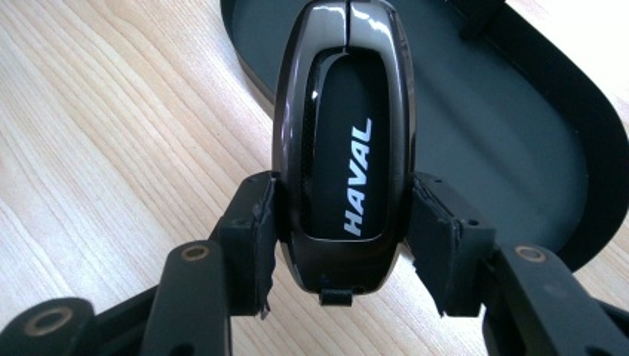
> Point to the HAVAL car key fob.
(341, 141)
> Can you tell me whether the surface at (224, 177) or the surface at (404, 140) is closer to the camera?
the surface at (404, 140)
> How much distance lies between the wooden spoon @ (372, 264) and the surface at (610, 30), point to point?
I can't tell, because I don't see any wooden spoon.
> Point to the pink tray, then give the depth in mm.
This photo doesn't show any pink tray.
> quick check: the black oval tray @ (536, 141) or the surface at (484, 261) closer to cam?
the surface at (484, 261)
